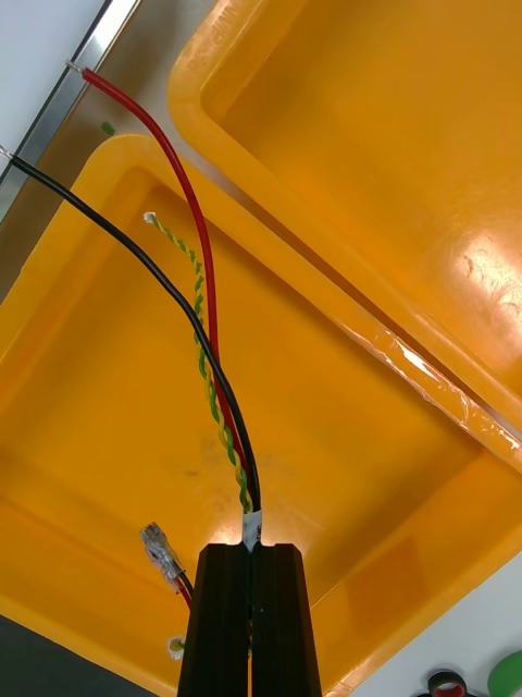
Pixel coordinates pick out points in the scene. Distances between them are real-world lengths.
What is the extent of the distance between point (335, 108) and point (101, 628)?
1.266 feet

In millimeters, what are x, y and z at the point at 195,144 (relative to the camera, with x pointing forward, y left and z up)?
(198, 26, 94)

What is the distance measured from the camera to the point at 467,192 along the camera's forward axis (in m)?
0.266

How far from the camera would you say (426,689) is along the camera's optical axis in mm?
411

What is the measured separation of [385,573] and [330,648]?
0.238 ft

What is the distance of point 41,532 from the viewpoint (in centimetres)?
33.4

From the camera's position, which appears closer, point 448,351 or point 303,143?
point 448,351

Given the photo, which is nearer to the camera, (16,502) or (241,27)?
(241,27)

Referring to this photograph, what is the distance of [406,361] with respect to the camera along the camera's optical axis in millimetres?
233

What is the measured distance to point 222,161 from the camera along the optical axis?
201mm

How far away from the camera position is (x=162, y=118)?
253 millimetres

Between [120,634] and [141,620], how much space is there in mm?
22

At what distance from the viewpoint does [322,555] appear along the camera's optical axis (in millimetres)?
354

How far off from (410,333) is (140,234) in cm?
17.3

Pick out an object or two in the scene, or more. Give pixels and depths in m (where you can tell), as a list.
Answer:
- cables (223, 425)
- bin (360, 436): 0.319 m

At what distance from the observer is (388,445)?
322 millimetres

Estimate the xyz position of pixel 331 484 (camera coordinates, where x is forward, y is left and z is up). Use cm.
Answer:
(33.2, -6.1, -10.5)

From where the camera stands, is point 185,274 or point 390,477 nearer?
point 185,274
